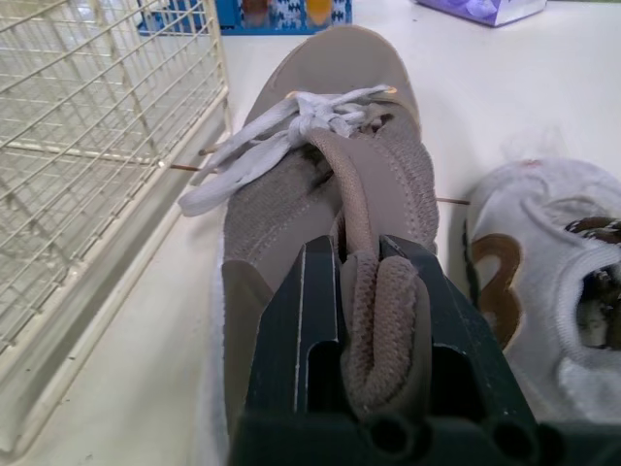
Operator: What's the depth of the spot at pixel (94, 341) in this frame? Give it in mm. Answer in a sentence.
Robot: The camera's distance to the spot at pixel (94, 341) comes out to 170 mm.
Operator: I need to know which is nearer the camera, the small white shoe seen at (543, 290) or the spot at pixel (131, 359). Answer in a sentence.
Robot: Looking at the small white shoe seen at (543, 290) and the spot at pixel (131, 359), the camera sits closer to the small white shoe seen at (543, 290).
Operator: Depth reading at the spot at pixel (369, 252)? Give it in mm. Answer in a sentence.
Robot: The distance from the camera to the spot at pixel (369, 252) is 80 mm.
